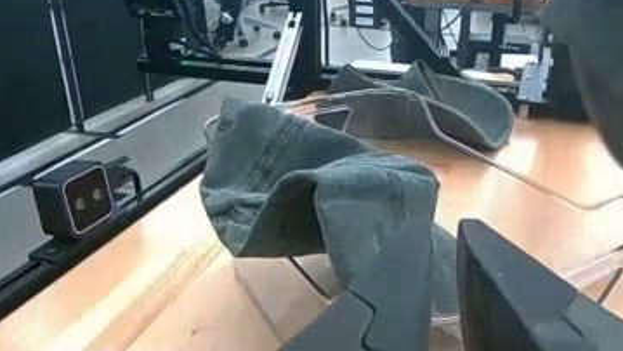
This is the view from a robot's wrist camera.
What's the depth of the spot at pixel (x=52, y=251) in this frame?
44.2 cm
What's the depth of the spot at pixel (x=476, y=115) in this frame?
67.1 cm
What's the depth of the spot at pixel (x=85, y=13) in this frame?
324.5 cm
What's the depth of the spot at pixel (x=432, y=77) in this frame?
75.1 cm
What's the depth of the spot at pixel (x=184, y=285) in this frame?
40.3 cm
